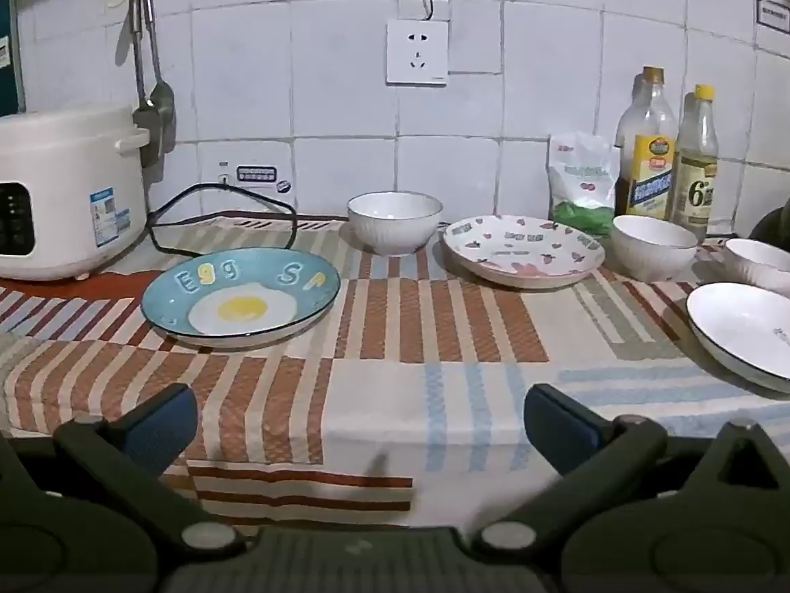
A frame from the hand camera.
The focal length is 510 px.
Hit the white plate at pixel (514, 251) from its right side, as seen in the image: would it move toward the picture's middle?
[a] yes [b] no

[a]

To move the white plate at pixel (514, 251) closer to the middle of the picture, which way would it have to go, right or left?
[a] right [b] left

[b]

